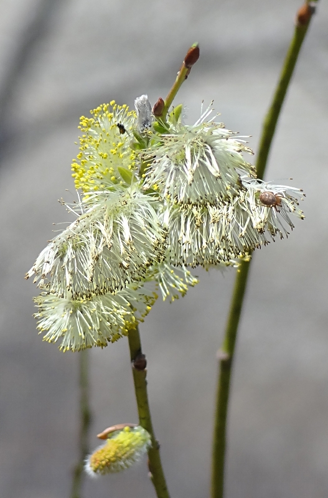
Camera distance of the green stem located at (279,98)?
15.1 centimetres
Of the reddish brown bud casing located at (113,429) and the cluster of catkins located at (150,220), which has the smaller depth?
The cluster of catkins
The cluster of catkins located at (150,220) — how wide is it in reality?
5.6 centimetres
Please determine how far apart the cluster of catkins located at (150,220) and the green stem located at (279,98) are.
3.9 centimetres
